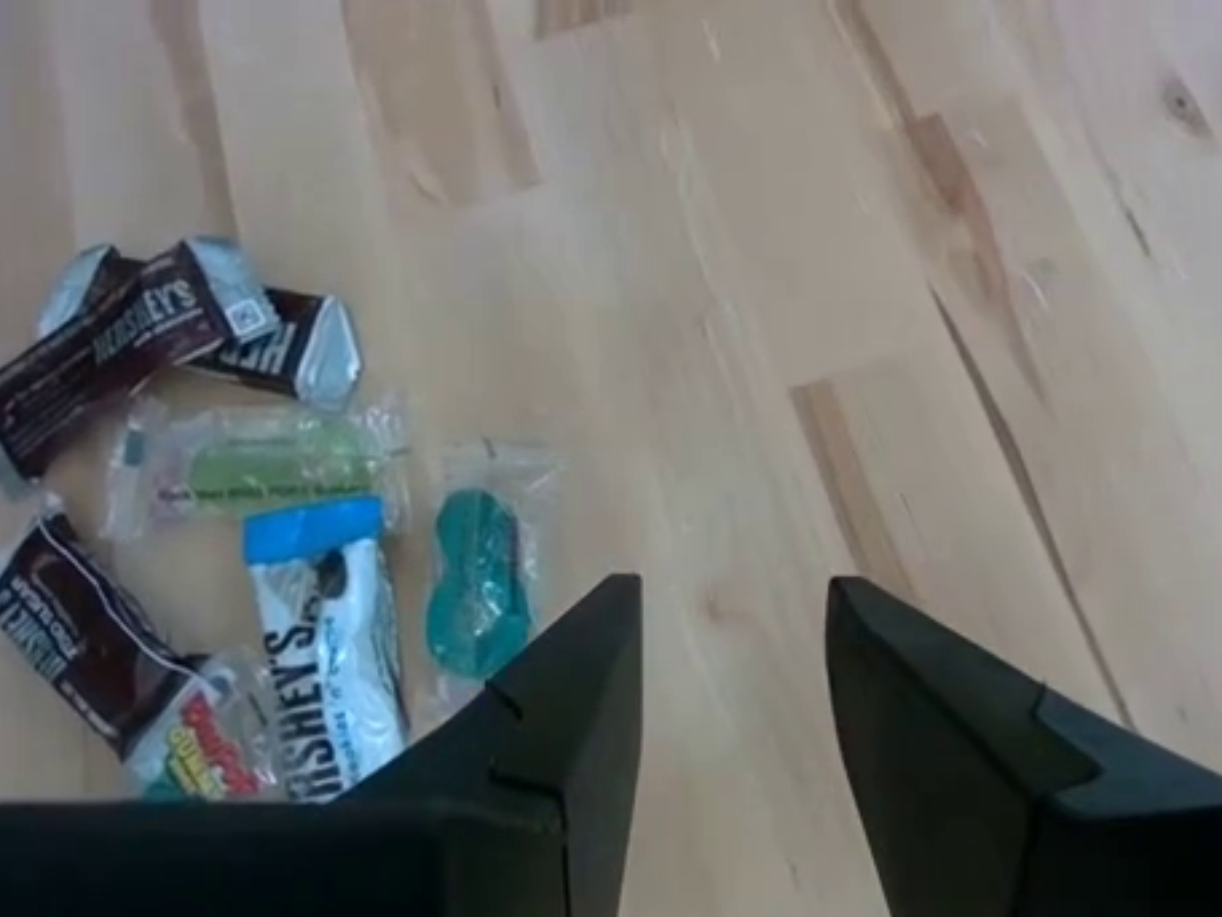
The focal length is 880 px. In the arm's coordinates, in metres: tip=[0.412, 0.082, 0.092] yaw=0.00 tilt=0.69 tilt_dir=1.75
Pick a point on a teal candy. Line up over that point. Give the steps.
Teal candy: at (478, 604)
Where the gripper would land: (778, 689)
Gap right in the picture ≈ -0.067 m
Gap up in the picture ≈ 0.018 m
Picture right, in the arm's axes = (cos(yaw), sin(yaw)) = (cos(0.00), sin(0.00)) = (1.000, 0.000)
Picture up, in the arm's axes = (-sin(yaw), cos(yaw)) = (0.000, 1.000)
Move = gap right × picture right + gap up × picture up = -0.067 × (1.000, 0.000) + 0.018 × (0.000, 1.000) = (-0.067, 0.018) m
Target = tip + move = (0.412, 0.082) + (-0.067, 0.018) = (0.345, 0.100) m
Distance to move = √((-0.067)² + 0.018²) = 0.069 m
Already lined up (within 0.02 m)? 0.069 ≥ 0.02, so no
